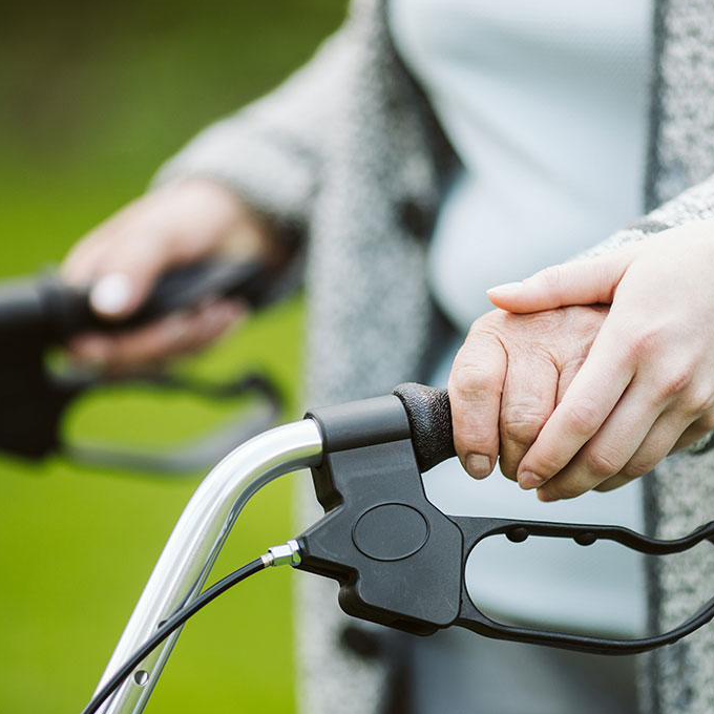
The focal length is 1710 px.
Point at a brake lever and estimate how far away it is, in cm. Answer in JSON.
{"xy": [434, 542], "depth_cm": 67.7}
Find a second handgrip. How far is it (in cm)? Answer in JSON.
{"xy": [76, 314], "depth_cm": 102.7}
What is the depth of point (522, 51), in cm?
88.3
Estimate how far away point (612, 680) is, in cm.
91.7
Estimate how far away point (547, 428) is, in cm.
65.8
